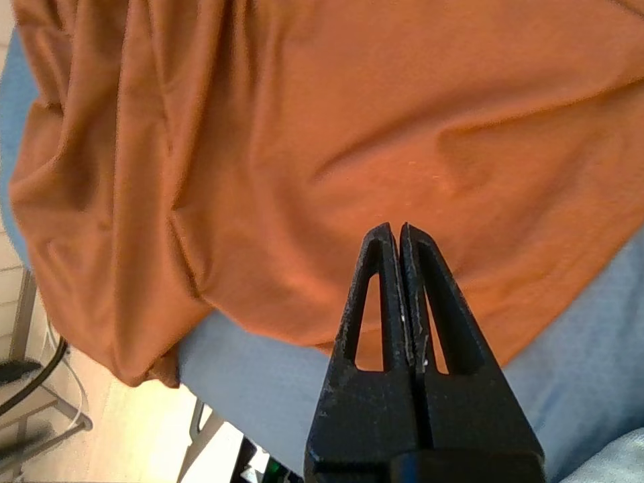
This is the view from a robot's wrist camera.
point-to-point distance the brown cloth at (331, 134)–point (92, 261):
234 millimeters
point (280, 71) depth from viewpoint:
288 millimeters
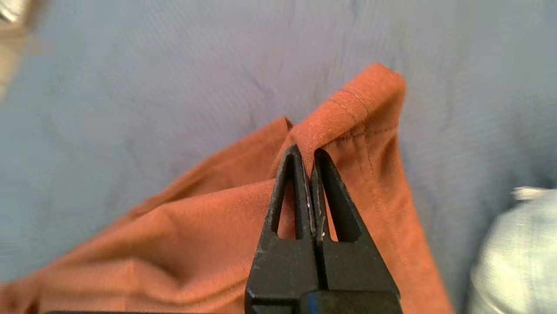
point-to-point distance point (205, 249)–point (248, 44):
208 millimeters
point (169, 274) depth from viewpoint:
222 millimeters
